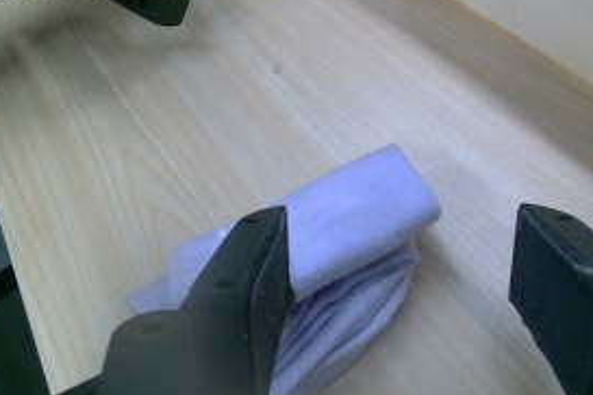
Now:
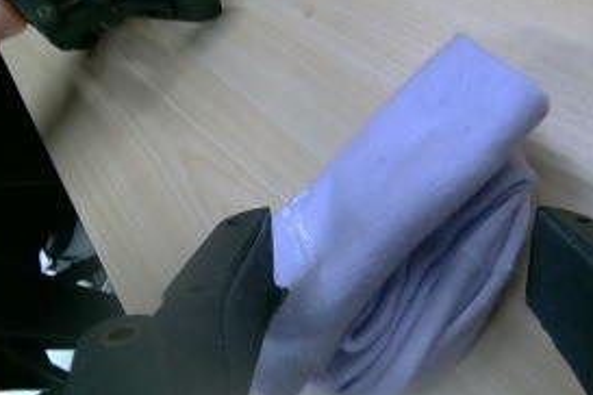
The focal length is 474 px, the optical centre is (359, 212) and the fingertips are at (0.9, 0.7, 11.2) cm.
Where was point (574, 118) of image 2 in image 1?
[456, 224]
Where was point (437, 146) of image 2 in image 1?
[359, 219]
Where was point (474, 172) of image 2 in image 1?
[380, 245]
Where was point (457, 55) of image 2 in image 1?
[389, 159]
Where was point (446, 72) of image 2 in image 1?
[378, 168]
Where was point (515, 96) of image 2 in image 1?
[420, 202]
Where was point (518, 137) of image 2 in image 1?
[415, 229]
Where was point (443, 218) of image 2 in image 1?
[349, 271]
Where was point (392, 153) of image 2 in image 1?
[325, 213]
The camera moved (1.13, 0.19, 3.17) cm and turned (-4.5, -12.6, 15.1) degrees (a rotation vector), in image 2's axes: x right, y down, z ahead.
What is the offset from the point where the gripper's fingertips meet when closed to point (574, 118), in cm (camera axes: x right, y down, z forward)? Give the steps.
Same point in image 1: (456, 224)
Lens distortion: small
Without the rotation = (456, 224) rotated by (4.5, 12.6, -15.1) degrees = (566, 144)
Shift in y = 144 − 118 = 26 px
Pixels from centre = 144 − 212 = -68 px
Depth = (focal length × move down − pixels from centre × move ahead) ÷ shift = (474 × 0.19 − (-68) × 3.17) ÷ 26 = (90.06 − (-215.56)) ÷ 26 = 305.62 ÷ 26 = 11.8 cm
Right of the camera = (x − centre x) × depth ÷ focal length = (574 − 359) × 11.8 ÷ 474 = 5.4 cm
Down from the camera = (y − centre y) × depth ÷ focal length = (118 − 212) × 11.8 ÷ 474 = -2.3 cm
From the fingertips = (right, down, depth) − fingertips = (5.4, -2.3, 11.8) − (0.9, 0.7, 11.2) = (4.5, -3.0, 0.6) cm
Is that point where the fingertips would close? no
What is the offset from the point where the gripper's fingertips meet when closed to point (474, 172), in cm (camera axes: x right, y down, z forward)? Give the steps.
Same point in image 1: (380, 245)
Lens distortion: small
Without the rotation = (380, 245) rotated by (4.5, 12.6, -15.1) degrees = (489, 188)
Shift in y = 188 − 172 = 16 px
Pixels from centre = 188 − 212 = -24 px
Depth = (focal length × move down − pixels from centre × move ahead) ÷ shift = (474 × 0.19 − (-24) × 3.17) ÷ 16 = (90.06 − (-76.08)) ÷ 16 = 166.14 ÷ 16 = 10.4 cm
Right of the camera = (x − centre x) × depth ÷ focal length = (474 − 359) × 10.4 ÷ 474 = 2.5 cm
Down from the camera = (y − centre y) × depth ÷ focal length = (172 − 212) × 10.4 ÷ 474 = -0.9 cm
From the fingertips = (right, down, depth) − fingertips = (2.5, -0.9, 10.4) − (0.9, 0.7, 11.2) = (1.6, -1.6, -0.8) cm
Is that point where the fingertips would close? maybe
